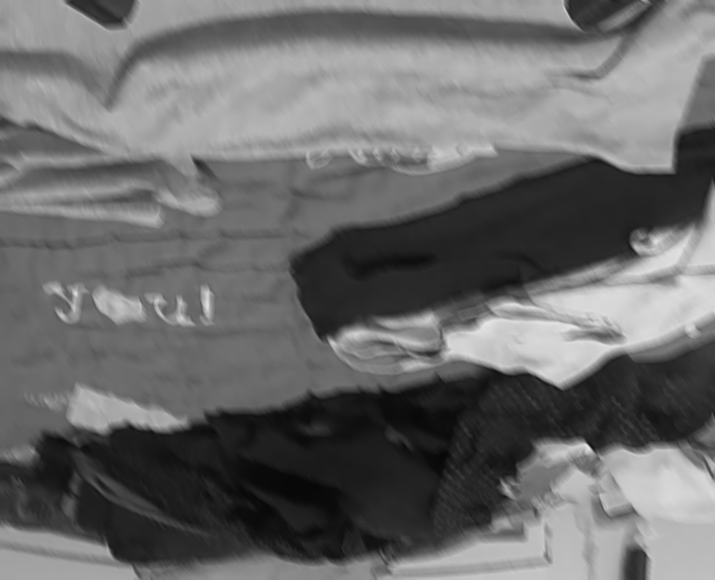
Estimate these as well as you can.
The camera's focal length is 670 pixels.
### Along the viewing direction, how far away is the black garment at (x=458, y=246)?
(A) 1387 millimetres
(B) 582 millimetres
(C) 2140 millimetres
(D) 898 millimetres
(B)

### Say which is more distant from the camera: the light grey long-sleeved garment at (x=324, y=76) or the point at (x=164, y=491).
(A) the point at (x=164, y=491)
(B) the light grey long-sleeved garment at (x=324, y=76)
(A)

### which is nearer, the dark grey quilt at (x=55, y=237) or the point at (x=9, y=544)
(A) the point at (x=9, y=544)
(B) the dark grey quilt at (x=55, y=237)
(B)

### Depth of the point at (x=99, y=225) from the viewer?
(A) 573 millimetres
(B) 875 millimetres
(A)

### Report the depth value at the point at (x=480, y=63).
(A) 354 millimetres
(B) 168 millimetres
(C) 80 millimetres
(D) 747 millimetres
(A)

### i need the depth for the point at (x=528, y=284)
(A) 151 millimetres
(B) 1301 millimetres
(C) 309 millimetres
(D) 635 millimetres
(D)

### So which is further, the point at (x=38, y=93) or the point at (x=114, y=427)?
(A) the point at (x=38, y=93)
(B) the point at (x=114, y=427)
(B)

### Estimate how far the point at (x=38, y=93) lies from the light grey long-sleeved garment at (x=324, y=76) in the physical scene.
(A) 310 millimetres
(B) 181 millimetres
(B)

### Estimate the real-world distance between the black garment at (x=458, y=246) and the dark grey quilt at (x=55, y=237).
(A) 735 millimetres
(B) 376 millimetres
(B)

